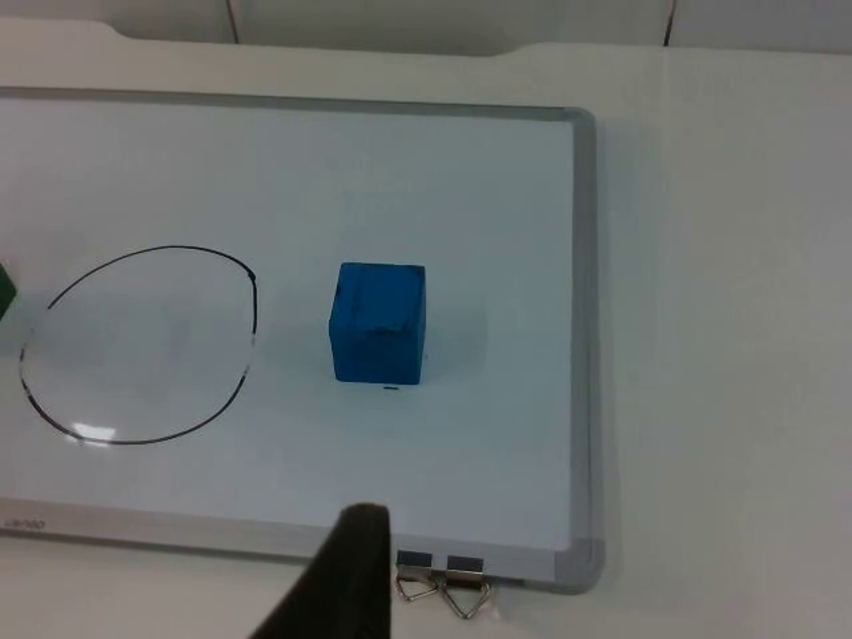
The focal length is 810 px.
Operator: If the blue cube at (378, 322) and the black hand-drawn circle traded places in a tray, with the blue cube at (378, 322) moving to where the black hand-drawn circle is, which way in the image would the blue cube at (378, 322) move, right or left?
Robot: left
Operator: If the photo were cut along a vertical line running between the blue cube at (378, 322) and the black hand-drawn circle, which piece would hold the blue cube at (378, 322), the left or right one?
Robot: right
